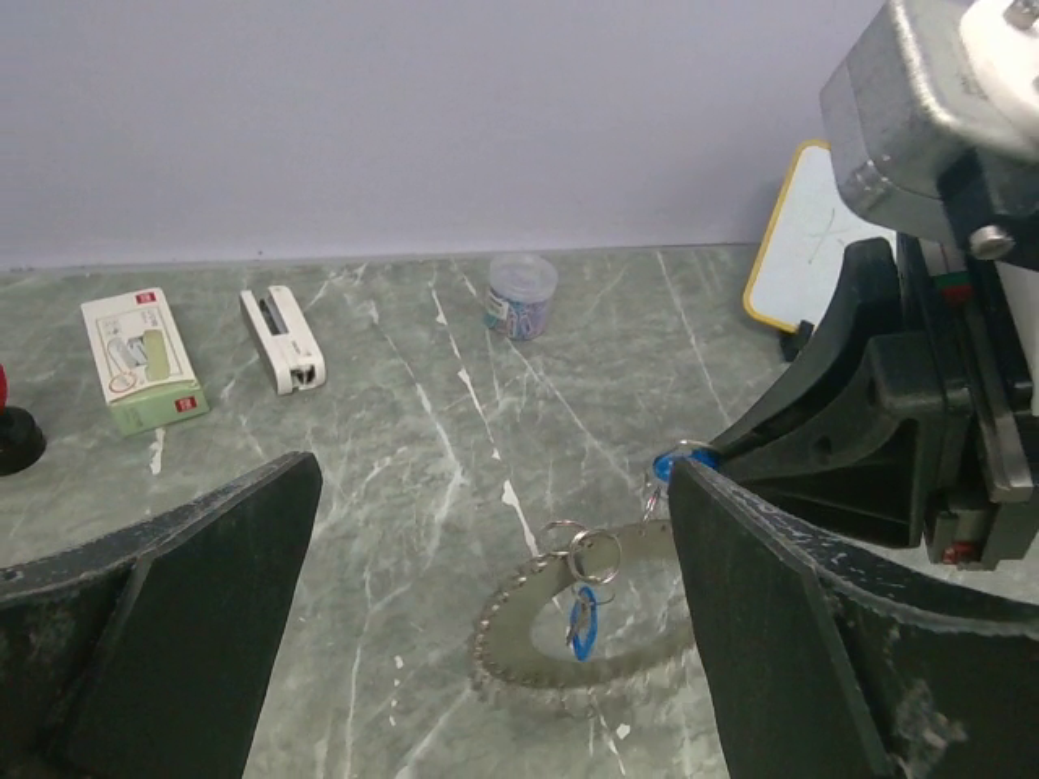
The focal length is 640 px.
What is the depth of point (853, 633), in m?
0.066
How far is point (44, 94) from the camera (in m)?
0.456
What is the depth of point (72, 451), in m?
0.406
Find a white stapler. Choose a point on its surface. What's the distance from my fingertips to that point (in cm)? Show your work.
Where the fingertips would meet: at (523, 474), depth ~ 14.9 cm
White stapler: at (283, 336), depth ~ 47.8 cm
Forward = object depth - fingertip depth = 47.8 - 14.9 = 32.9 cm
Right of the fingertips ~ -17.8 cm
Down from the fingertips ~ -6.2 cm
Distance = sqrt(forward**2 + right**2 + down**2) = sqrt(32.9**2 + (-17.8)**2 + (-6.2)**2) = 37.9 cm
